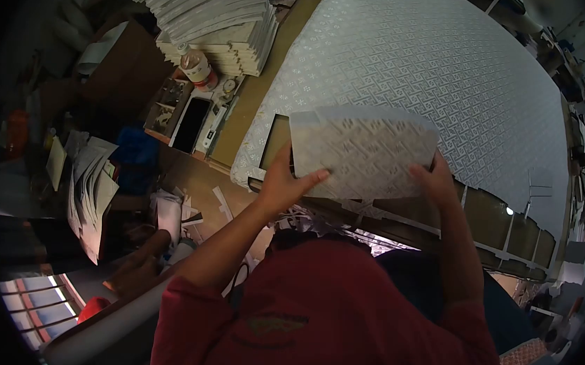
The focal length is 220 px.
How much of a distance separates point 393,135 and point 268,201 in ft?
0.780

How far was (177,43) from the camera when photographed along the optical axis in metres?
0.415

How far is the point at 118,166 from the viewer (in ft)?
2.391

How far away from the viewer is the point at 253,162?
0.500 m

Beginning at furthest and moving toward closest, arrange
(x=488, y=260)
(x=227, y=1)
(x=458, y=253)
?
1. (x=488, y=260)
2. (x=227, y=1)
3. (x=458, y=253)

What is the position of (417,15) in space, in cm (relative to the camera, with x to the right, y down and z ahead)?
(45.1, -60.6, 50.4)

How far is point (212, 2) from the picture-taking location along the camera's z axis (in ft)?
1.084

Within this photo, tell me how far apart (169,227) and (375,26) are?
165.9cm

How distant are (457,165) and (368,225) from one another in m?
0.303

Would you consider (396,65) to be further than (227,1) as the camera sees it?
Yes

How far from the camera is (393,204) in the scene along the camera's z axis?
49.3 cm

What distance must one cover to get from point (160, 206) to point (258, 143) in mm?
1265

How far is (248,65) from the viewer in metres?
0.487

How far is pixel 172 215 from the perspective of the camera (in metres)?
1.365

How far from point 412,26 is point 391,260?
2.797 feet

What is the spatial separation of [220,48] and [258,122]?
21.6cm

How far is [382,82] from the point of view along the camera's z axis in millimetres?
494

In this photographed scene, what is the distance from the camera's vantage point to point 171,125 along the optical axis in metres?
0.542

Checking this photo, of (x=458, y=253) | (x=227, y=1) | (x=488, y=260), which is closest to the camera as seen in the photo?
(x=458, y=253)

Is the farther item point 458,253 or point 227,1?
point 227,1

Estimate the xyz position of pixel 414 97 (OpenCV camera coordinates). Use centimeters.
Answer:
(33.2, -22.7, 48.1)

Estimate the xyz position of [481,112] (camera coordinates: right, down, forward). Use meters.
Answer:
(0.603, -0.212, 0.458)
